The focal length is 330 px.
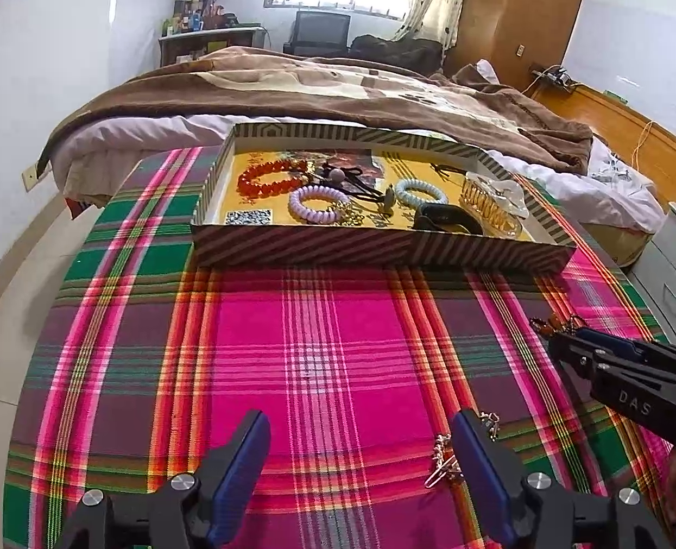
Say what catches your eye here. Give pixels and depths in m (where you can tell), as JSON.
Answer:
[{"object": "black band", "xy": [446, 218]}, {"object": "orange bead bracelet", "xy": [267, 180]}, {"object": "lilac coil band", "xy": [316, 202]}, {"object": "pale blue coil band", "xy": [422, 194]}, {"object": "striped shallow tray", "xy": [384, 251], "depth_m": 0.231}]

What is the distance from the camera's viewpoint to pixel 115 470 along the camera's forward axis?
11.2cm

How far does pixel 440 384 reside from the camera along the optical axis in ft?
0.566

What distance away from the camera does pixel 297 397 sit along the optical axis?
0.518 feet

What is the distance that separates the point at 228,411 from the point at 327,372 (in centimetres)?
5.6

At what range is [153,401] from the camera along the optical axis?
0.143m

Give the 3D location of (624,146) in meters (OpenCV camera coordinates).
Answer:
(1.379, -0.720, 1.116)

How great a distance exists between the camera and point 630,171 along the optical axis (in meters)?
0.872

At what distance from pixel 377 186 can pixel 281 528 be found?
0.303 meters

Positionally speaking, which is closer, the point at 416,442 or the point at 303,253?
the point at 416,442

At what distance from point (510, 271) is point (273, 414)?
0.750 feet

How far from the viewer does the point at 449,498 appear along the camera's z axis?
0.403 ft

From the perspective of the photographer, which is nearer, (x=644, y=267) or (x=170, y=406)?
(x=170, y=406)

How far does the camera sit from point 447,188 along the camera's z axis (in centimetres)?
36.3

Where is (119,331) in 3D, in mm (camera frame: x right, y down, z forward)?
(-135, 29, 171)

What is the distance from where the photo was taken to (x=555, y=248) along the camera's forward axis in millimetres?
252

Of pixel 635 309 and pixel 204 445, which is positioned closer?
pixel 204 445

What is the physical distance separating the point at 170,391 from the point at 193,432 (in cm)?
2.7
